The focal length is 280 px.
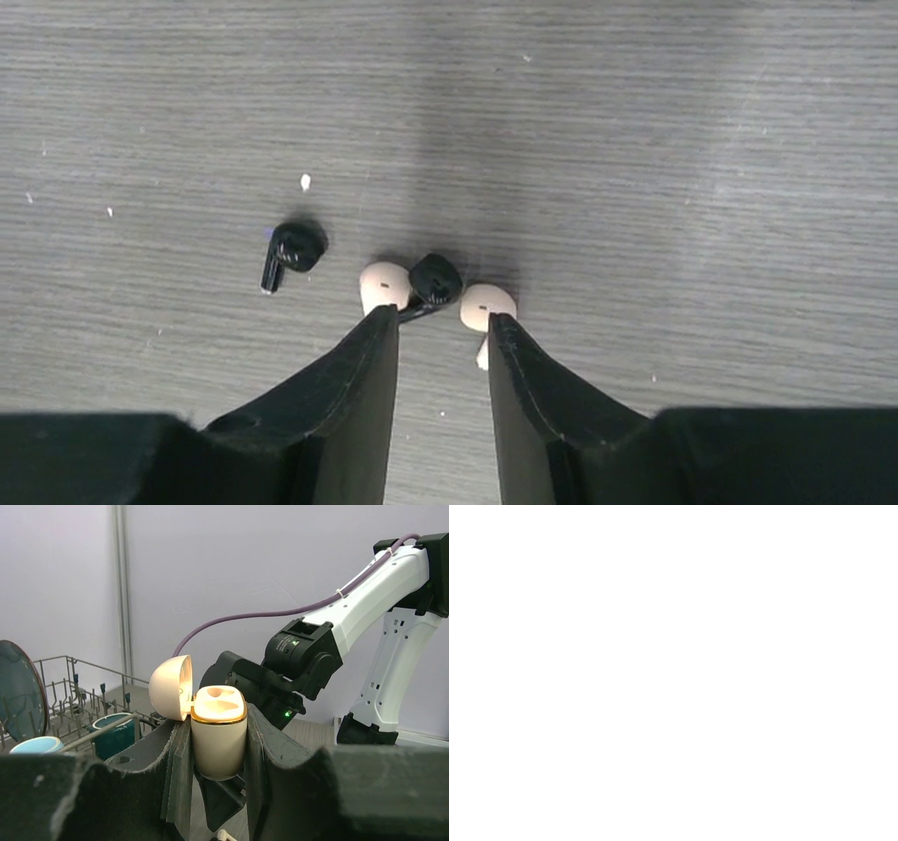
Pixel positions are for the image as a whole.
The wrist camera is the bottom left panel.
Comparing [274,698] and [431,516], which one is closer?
[274,698]

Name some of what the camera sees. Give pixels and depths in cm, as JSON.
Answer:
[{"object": "cream charging case", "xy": [219, 740], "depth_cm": 9.9}]

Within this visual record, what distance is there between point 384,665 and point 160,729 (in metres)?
0.426

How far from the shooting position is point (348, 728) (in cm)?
46.9

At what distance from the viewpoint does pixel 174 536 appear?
31.61 inches

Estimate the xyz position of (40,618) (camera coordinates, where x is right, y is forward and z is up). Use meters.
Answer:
(-0.463, 0.681, 0.140)

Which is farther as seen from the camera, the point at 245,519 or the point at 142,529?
the point at 142,529

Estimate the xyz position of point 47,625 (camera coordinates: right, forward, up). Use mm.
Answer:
(-457, 701, 127)

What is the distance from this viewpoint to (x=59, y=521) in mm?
687

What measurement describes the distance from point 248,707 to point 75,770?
10.2 centimetres

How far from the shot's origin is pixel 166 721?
0.362 ft

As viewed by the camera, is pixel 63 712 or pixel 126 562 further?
pixel 126 562

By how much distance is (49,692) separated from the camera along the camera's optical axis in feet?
2.296

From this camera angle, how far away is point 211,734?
99mm

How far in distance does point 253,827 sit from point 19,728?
0.596m

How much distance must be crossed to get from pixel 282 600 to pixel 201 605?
241 mm

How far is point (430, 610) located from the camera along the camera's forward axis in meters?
0.384

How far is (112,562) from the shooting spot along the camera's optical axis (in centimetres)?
86.1
